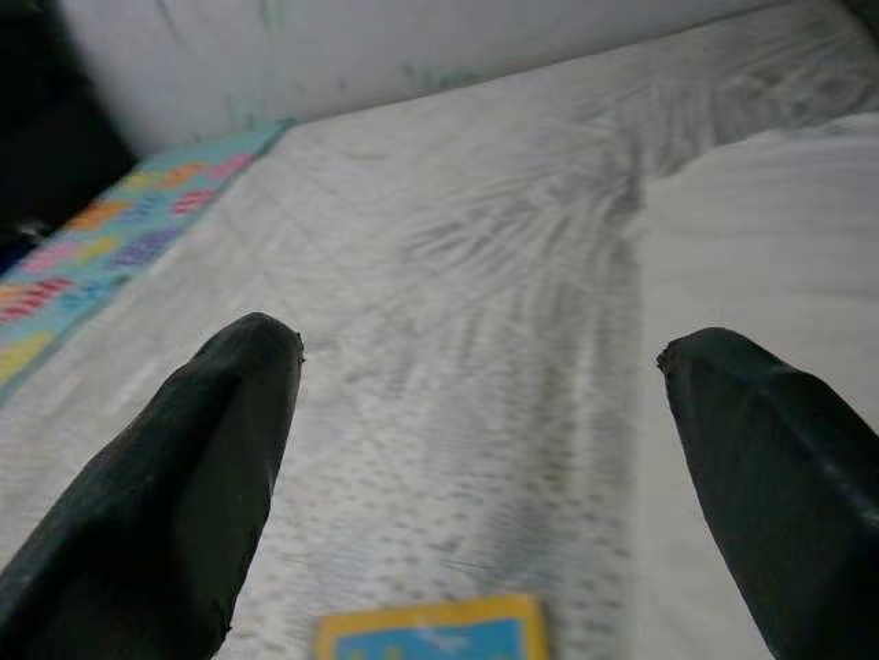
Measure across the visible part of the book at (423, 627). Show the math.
True span ≈ 17.0 cm
Edge pixels: (316, 627), (545, 627)
Span in pixels = 545 - 316 = 229 px
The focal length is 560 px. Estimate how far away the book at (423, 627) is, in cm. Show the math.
Distance from the camera = focal length · true span / span in pixels = 560 · 17.0 / 229 = 41.6 cm
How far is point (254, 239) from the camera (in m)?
1.018
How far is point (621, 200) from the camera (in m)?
0.749
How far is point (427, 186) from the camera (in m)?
0.964
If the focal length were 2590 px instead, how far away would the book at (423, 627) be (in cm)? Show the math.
Distance from the camera = focal length · true span / span in pixels = 2590 · 17.0 / 229 = 192.3 cm
